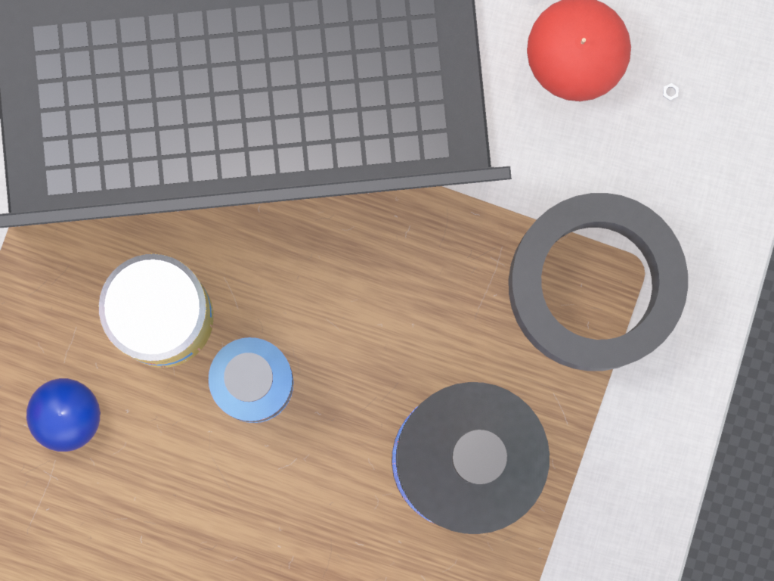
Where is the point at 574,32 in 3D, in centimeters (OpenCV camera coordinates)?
(12.0, -16.5, 195.3)

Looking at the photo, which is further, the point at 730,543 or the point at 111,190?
the point at 730,543

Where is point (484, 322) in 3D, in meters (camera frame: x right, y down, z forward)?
(0.064, 0.021, 2.001)

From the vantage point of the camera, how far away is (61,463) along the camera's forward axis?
199.1cm

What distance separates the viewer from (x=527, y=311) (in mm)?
1953

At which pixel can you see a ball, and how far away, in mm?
[63,414], 1945 mm

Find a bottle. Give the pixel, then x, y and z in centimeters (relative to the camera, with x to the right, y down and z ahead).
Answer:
(471, 458), at (4.7, 9.3, 168.4)

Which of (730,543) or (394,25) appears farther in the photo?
(730,543)

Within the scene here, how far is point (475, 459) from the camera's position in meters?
1.684

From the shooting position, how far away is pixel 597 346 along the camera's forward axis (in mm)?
1953

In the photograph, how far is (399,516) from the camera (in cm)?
199.2

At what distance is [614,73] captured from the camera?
1965 millimetres

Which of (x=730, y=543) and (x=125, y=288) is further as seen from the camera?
(x=730, y=543)

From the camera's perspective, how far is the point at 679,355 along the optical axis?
200.3 centimetres

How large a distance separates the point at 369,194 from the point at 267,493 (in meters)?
0.207

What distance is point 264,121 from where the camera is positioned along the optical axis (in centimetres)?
199.4

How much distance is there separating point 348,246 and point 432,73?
126 mm

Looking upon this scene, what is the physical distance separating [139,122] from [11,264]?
0.125 m

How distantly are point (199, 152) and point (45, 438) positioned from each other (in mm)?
212
